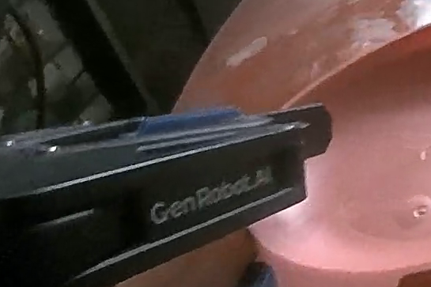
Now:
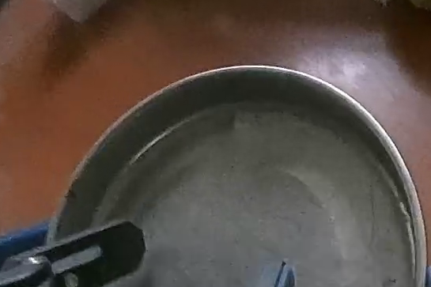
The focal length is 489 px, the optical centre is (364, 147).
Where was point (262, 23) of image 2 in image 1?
out of view
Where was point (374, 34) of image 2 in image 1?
out of view
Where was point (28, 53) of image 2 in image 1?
out of view
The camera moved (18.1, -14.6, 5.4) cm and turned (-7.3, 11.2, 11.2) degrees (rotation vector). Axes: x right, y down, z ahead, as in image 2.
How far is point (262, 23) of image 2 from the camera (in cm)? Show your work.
Same point in image 1: out of view, so can't triangulate
Depth ≈ 25.4 cm
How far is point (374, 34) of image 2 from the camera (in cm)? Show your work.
Same point in image 1: out of view, so can't triangulate
Depth ≈ 23.2 cm
